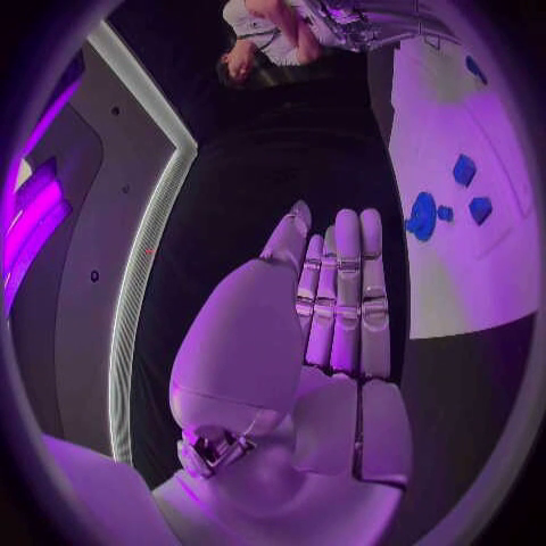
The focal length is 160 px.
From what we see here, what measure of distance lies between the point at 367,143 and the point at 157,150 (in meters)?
1.922

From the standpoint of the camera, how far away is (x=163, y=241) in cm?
122.6

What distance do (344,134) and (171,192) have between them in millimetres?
1668

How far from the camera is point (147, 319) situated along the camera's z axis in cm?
101.4

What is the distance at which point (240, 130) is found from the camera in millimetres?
1276

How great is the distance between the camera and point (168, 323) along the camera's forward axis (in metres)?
0.888

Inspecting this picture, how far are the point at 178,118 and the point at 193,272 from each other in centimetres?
162.6

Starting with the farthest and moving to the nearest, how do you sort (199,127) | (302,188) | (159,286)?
(199,127), (159,286), (302,188)

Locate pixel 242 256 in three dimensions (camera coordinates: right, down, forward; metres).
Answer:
(-0.164, -0.069, 0.799)

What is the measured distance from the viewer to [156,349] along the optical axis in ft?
2.867

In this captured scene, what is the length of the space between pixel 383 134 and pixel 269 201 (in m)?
0.638

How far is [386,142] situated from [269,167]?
0.772 meters

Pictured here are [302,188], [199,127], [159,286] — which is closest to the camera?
[302,188]

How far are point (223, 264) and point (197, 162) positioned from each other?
1.299m

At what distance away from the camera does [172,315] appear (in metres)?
0.893

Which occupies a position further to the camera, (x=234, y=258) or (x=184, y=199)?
(x=184, y=199)

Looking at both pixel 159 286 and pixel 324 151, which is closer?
pixel 324 151

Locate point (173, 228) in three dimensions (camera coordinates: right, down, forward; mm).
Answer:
(-917, -327, 1205)

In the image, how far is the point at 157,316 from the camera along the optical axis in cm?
95.6

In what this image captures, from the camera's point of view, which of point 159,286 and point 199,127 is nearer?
point 159,286

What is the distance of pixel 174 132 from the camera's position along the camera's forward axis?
4.150 ft

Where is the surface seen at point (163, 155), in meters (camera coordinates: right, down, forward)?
(-1.212, -1.032, 1.234)

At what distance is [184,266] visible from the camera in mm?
973
